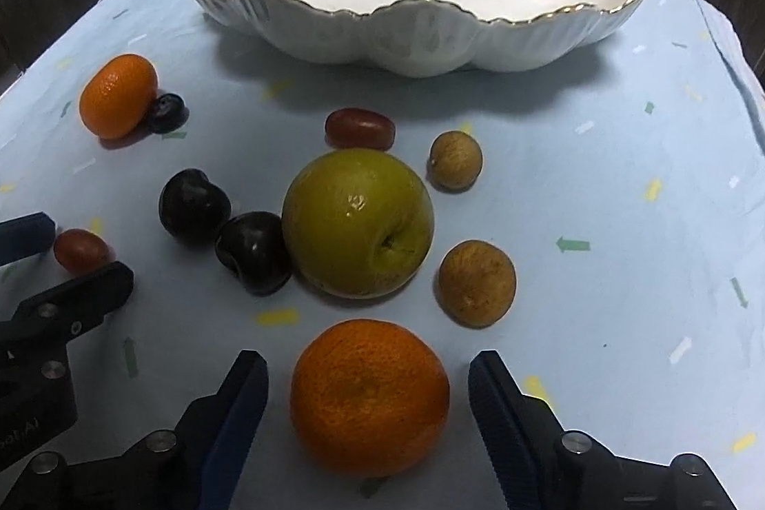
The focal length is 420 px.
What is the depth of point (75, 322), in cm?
11.1
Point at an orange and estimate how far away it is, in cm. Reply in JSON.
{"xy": [369, 395], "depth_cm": 9.4}
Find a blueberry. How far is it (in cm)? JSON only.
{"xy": [166, 112], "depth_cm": 18.8}
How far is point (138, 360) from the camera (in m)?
0.135
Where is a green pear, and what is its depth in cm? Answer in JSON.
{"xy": [359, 221], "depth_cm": 11.6}
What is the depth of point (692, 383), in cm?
12.0
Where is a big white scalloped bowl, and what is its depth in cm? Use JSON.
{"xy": [411, 45], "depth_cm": 14.8}
